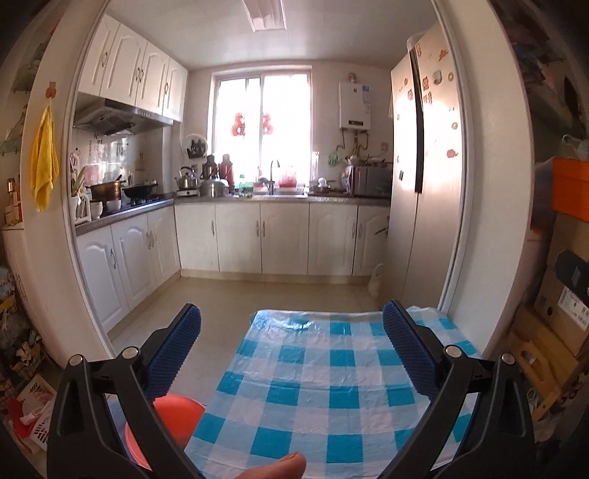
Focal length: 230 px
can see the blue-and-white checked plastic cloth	Yep.
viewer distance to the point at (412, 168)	107 centimetres.
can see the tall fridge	Yep.
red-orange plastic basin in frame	Yep.
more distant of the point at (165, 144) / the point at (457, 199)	The point at (165, 144).
